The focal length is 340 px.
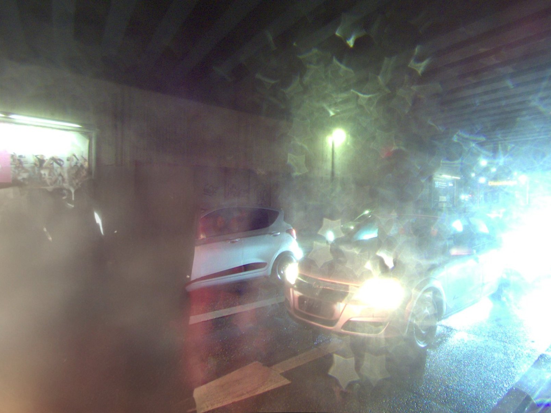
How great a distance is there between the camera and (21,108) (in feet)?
29.4

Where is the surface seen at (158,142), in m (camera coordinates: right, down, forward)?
(-3.74, -1.99, 11.16)

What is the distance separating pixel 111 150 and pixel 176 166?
202cm

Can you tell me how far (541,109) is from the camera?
13.9 m

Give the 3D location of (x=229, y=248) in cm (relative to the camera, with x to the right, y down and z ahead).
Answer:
(-75, 67, 564)

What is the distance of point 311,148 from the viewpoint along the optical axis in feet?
51.1

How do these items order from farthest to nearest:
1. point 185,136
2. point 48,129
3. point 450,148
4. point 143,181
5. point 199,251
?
point 450,148 → point 185,136 → point 143,181 → point 48,129 → point 199,251

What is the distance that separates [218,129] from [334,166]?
6442 millimetres

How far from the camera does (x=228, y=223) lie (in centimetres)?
600

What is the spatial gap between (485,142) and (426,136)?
509 centimetres

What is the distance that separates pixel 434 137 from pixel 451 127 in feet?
10.7

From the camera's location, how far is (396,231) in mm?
5445

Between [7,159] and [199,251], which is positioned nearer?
[199,251]

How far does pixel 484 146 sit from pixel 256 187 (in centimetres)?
1765

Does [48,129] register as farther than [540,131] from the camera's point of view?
No

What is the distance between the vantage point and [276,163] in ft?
46.9

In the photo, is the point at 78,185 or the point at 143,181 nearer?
the point at 78,185

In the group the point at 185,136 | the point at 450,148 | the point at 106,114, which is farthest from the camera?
the point at 450,148

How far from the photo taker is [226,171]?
12.7 metres

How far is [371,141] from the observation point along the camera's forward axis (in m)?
18.5

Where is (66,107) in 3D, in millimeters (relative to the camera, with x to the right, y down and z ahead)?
(-5671, -2582, 9553)

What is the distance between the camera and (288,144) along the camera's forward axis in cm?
1464

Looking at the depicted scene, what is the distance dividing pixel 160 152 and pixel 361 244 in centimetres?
867
